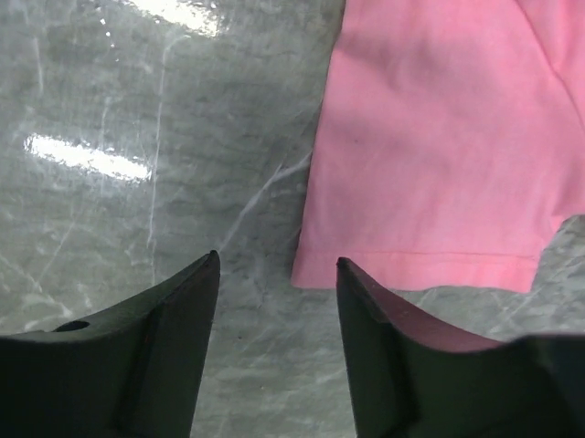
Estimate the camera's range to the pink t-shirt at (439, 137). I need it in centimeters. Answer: About 19.3 centimeters.
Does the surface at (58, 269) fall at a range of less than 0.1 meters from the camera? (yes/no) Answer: No.
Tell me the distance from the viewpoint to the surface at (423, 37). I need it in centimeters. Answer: About 17.2 centimeters.
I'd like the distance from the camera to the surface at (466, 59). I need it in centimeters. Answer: About 18.0 centimeters.
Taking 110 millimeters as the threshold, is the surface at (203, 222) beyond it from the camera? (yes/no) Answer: Yes.
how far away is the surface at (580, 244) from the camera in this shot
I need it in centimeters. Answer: About 24.8 centimeters.
